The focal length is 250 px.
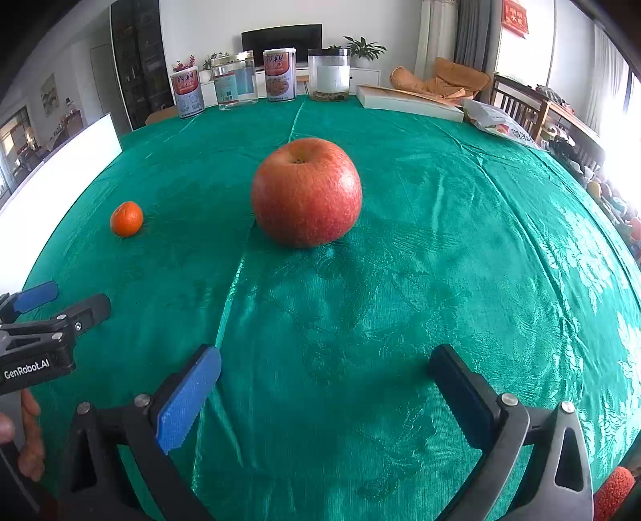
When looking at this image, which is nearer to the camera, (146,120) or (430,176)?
(430,176)

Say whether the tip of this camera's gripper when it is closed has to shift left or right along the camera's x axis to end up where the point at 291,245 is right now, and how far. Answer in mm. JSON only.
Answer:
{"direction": "left", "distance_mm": 21}

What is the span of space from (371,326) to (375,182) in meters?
0.137

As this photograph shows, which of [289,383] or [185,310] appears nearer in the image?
[289,383]

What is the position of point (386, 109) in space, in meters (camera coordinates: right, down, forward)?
(0.115, -0.304, 0.369)

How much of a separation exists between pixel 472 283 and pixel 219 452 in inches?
6.67

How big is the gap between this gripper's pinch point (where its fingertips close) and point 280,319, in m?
0.028

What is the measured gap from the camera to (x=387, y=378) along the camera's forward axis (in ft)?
0.345

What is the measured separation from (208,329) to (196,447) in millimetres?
63

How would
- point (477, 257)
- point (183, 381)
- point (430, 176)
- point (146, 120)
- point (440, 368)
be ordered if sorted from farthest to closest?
point (146, 120)
point (430, 176)
point (477, 257)
point (440, 368)
point (183, 381)

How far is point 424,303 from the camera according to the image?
0.426 ft

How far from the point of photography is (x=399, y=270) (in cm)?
14.4

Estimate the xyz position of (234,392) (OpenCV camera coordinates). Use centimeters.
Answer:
(-4.2, 5.4, 10.0)

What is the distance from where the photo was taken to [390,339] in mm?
117

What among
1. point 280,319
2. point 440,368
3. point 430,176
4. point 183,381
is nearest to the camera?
point 183,381

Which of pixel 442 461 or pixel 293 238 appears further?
pixel 293 238

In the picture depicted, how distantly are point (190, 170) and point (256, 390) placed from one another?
0.248 meters

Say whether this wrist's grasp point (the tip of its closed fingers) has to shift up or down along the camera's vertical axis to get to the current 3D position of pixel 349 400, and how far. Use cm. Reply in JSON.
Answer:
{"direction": "down", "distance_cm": 1.9}

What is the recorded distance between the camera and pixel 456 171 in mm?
229

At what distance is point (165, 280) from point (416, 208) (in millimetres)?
192

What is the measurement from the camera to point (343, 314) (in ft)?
0.415

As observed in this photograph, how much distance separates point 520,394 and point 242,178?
270mm

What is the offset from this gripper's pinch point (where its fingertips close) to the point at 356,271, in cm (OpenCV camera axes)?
(1.8, -3.9, 1.4)

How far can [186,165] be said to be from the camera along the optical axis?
0.243 m

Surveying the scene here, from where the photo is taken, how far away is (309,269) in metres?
0.144

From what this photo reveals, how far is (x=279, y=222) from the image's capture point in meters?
0.128

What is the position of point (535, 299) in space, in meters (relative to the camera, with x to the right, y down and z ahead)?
(0.152, 0.017, 0.128)
